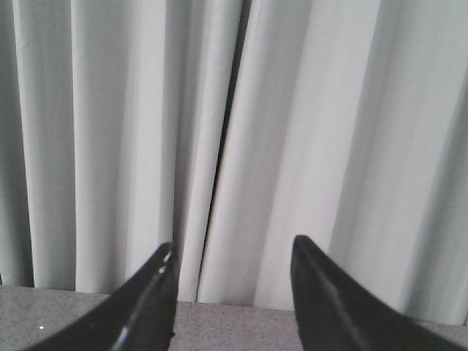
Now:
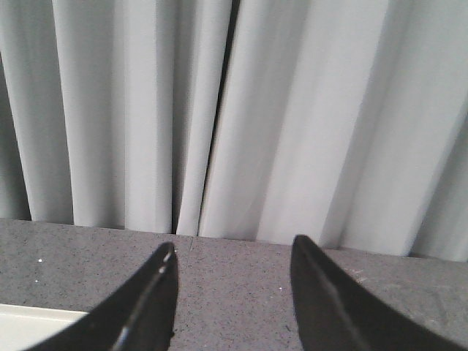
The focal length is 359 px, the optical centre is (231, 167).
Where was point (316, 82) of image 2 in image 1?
[304, 153]
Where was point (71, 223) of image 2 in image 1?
[73, 289]
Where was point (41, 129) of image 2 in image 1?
[52, 198]
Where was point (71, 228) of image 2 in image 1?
[72, 294]
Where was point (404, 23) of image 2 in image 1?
[378, 104]
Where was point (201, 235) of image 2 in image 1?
[200, 300]
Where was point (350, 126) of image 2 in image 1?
[337, 192]
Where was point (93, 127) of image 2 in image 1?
[100, 196]
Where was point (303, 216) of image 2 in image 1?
hidden
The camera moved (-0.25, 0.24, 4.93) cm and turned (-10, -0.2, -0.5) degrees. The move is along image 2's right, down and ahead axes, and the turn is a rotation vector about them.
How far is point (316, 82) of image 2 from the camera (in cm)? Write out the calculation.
Same point in image 1: (304, 153)
Lens distortion: small
With the camera's turn undone = (304, 153) rotated by (10, 0.2, 0.5) degrees = (307, 90)
Parallax in x = 307 - 316 = -9 px, too small to triangulate
Depth by eye ~ 57.8 cm
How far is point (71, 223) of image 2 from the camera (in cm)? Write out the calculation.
Same point in image 1: (73, 289)
Lens distortion: small
With the camera's turn undone = (73, 289) rotated by (10, 0.2, 0.5) degrees = (80, 221)
Parallax in x = 80 - 71 = 9 px, too small to triangulate
Depth by eye ~ 73.0 cm
